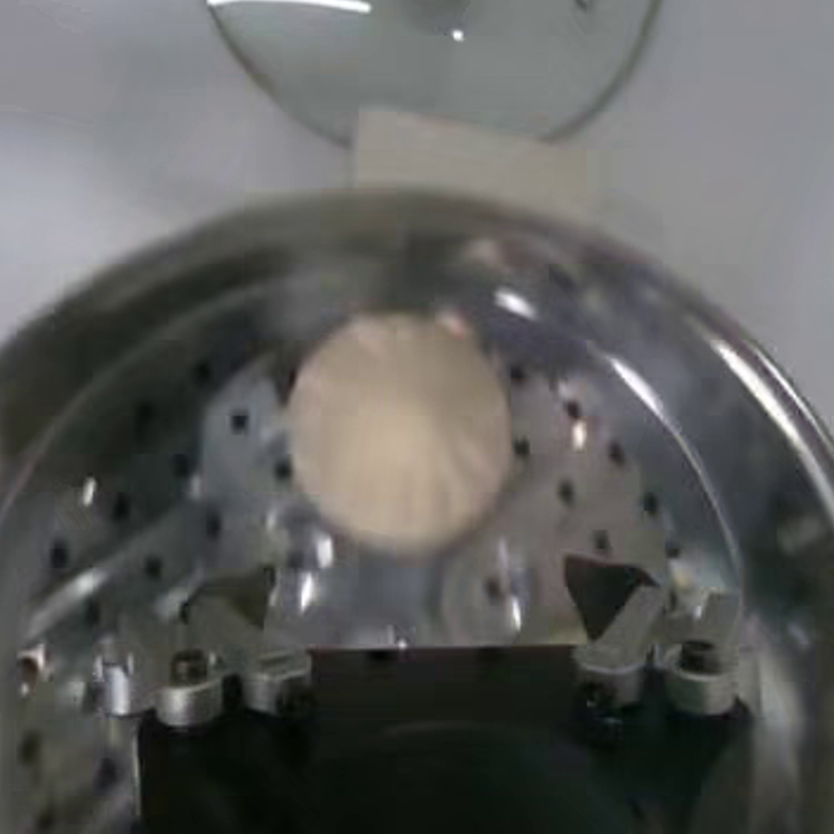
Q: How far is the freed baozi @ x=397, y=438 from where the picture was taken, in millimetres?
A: 236
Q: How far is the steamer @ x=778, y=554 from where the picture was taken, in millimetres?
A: 245
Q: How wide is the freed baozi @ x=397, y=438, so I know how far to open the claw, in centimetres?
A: 7.1
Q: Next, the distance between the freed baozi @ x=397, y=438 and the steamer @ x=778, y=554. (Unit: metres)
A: 0.126
